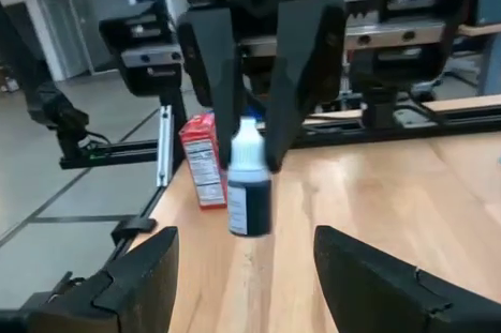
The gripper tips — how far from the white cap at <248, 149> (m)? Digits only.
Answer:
0.044
